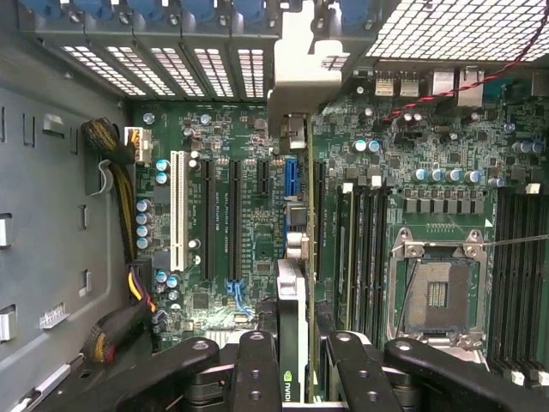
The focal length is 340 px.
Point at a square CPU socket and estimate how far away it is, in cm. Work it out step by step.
Location: (437, 293)
Edge pixels: (435, 332), (440, 261)
Span in the image = √((440 - 435)² + (332 - 261)²) = 71 px
Physical span ≈ 5.6 cm
Distance = focal length × physical span / span in the image = 340 × 5.6 / 71 = 26.8 cm
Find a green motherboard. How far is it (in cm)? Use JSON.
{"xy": [224, 129], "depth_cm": 25.0}
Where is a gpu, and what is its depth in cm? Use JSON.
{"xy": [292, 330], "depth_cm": 13.4}
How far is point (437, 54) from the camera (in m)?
0.206
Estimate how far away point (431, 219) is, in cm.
25.8
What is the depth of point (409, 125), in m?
0.251
